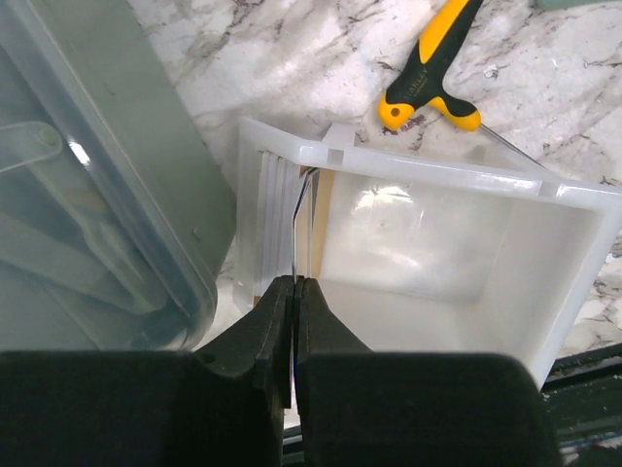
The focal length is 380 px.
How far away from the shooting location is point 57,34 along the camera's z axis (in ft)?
0.422

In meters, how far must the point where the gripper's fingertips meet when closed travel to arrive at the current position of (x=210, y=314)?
0.042

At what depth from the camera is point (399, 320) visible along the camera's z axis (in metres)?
0.243

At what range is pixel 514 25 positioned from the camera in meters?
0.202

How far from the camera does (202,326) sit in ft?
0.526

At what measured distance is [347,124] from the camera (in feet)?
0.761

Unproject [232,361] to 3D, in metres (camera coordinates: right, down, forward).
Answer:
(-0.015, 0.023, 0.072)

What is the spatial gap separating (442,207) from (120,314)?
0.193m

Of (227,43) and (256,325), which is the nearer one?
(256,325)

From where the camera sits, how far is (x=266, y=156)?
0.189 meters

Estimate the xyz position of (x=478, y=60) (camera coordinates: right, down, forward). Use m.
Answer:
(0.092, -0.099, 0.210)

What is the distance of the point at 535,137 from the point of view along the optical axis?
22.4 centimetres

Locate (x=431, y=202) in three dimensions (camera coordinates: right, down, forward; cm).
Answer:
(7.5, -2.3, 24.4)

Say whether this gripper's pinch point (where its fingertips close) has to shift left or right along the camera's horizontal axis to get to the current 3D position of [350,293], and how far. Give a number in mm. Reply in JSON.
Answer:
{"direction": "right", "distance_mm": 32}

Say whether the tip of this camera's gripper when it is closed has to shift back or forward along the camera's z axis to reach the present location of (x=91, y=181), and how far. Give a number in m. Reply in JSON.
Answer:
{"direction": "back", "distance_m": 0.018}

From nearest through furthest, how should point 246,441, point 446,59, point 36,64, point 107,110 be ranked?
point 246,441 < point 36,64 < point 107,110 < point 446,59

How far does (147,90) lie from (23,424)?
194 millimetres

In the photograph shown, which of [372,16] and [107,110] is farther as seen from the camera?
[372,16]

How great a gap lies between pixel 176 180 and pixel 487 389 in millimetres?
172

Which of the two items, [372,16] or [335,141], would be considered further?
[372,16]

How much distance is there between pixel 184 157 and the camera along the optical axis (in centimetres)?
20.2

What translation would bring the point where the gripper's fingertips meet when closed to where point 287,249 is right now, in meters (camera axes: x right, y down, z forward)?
(-0.008, -0.013, 0.060)

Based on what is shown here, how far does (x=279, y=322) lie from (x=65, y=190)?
8.6 centimetres

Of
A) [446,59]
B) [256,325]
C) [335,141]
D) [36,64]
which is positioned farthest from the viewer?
[446,59]

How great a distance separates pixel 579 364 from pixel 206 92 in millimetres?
328

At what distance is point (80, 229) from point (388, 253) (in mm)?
187

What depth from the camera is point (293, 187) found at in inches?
7.60
